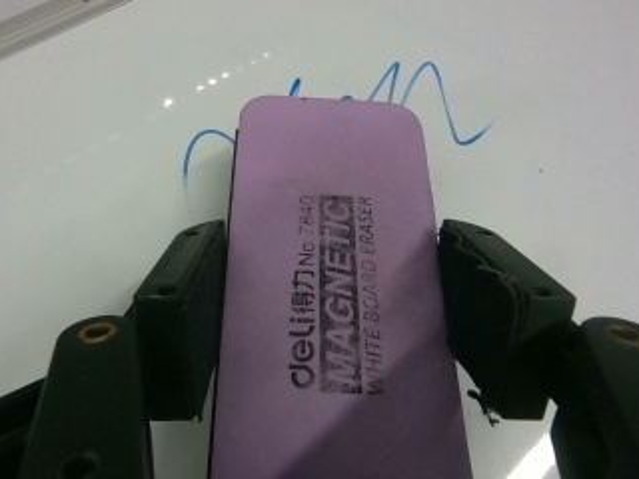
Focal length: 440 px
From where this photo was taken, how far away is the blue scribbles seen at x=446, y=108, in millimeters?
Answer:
Approx. 164 mm.
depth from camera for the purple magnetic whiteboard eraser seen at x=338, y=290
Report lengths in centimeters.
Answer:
Approx. 8.7 cm.
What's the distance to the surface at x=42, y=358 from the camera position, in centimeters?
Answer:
Approx. 11.4 cm.
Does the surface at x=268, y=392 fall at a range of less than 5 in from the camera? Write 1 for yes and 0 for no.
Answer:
1
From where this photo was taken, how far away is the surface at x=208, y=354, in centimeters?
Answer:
Approx. 7.9 cm.
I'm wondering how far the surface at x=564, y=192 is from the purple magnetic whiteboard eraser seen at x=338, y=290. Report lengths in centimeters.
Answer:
Approx. 10.6 cm.
